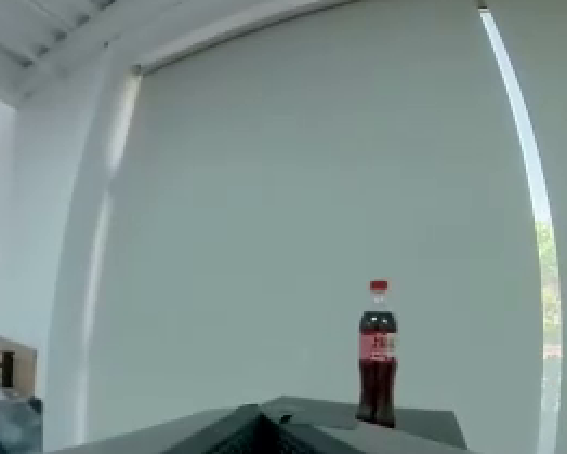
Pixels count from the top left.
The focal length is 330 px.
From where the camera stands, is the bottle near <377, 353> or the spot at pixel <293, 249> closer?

the bottle near <377, 353>

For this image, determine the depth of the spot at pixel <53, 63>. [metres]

1.771 metres

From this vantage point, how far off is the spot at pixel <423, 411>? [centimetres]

56.1 centimetres

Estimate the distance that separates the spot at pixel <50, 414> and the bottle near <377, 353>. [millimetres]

1383 millimetres

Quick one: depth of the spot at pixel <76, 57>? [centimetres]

171.2 centimetres

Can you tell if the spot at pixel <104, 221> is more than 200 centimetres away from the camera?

no

